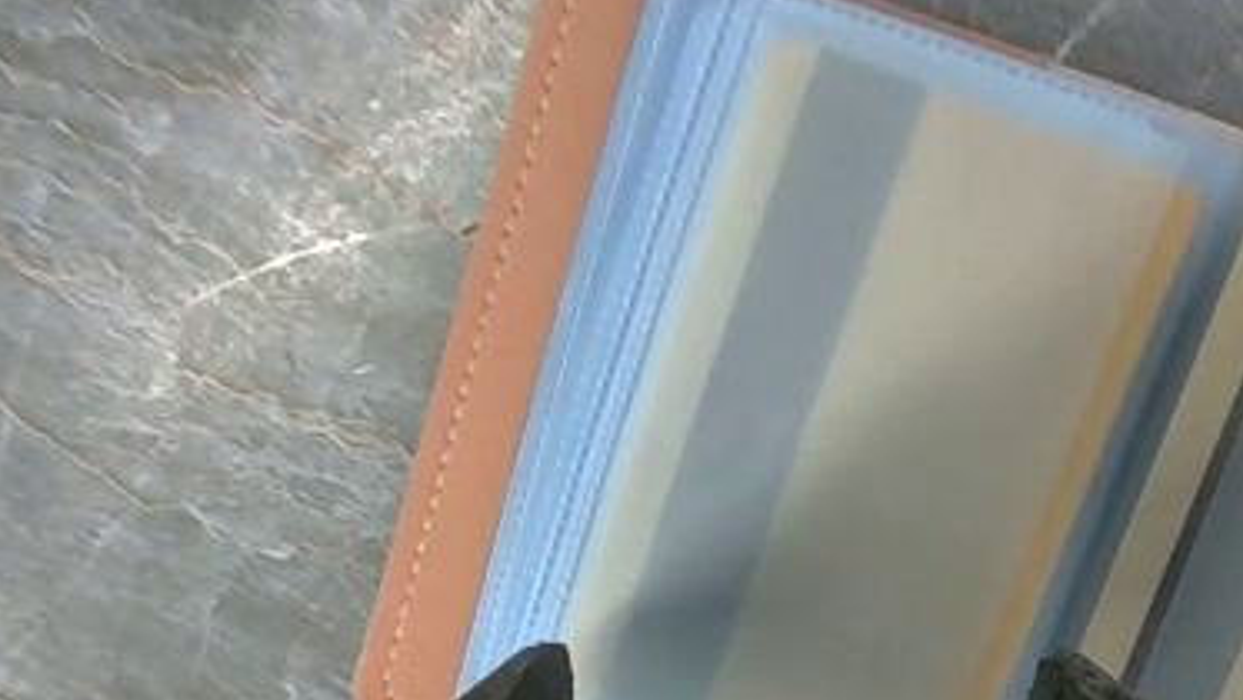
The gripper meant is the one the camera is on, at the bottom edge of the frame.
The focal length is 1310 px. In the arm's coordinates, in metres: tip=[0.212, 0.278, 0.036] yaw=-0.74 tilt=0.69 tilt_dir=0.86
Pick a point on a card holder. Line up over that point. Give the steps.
Card holder: at (518, 291)
Spot straight below the gripper: (798, 641)
Gap right in the picture ≈ -0.033 m
Gap up in the picture ≈ 0.044 m
Picture right, in the arm's axes = (cos(yaw), sin(yaw)) = (cos(-0.74), sin(-0.74)) = (0.738, -0.674)
Picture up, in the arm's axes = (-sin(yaw), cos(yaw)) = (0.674, 0.738)
Move = gap right × picture right + gap up × picture up = -0.033 × (0.738, -0.674) + 0.044 × (0.674, 0.738) = (0.005, 0.055) m
Target = tip + move = (0.212, 0.278) + (0.005, 0.055) = (0.217, 0.333) m
Distance to move = √(0.005² + 0.055²) = 0.055 m
Lined up before the move (within 0.02 m)? 0.055 ≥ 0.02, so no
